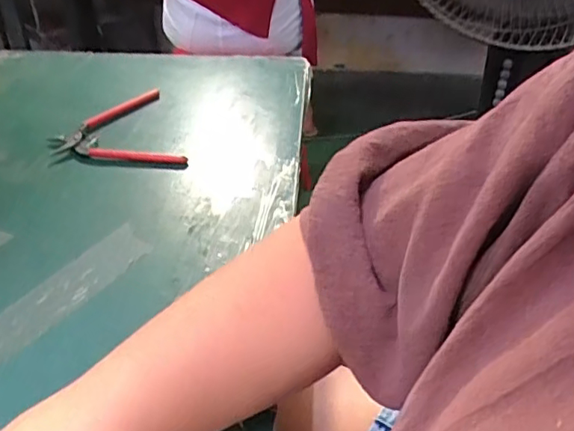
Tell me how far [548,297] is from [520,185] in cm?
4.2

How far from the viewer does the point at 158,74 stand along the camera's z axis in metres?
0.693

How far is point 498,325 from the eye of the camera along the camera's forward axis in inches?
7.97

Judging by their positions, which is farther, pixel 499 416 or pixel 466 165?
pixel 466 165

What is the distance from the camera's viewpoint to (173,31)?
51.56 inches

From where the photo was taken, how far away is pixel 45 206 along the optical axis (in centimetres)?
49.9

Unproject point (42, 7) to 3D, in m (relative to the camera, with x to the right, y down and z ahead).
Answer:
(-0.771, -0.657, 1.755)

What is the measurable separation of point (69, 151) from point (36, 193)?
6.2 centimetres

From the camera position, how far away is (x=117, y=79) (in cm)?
69.2

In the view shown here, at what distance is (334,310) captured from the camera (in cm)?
28.5

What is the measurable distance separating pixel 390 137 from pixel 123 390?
189mm

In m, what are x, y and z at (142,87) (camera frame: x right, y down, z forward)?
(-0.178, -0.158, 0.685)

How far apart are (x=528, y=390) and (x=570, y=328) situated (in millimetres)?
24

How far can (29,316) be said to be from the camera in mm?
403

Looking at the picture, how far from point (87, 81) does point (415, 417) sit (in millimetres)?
604

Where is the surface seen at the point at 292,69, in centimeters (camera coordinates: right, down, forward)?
(0.7, -18.6, 70.6)

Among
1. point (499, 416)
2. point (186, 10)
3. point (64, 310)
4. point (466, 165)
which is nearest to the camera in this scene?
point (499, 416)

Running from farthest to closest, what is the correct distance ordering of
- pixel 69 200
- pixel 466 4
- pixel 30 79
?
pixel 466 4, pixel 30 79, pixel 69 200

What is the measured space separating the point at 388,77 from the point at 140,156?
1.931 meters

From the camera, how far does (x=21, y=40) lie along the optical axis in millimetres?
1619

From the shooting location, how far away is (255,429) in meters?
0.331

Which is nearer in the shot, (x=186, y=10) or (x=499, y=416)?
(x=499, y=416)

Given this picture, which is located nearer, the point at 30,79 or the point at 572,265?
the point at 572,265
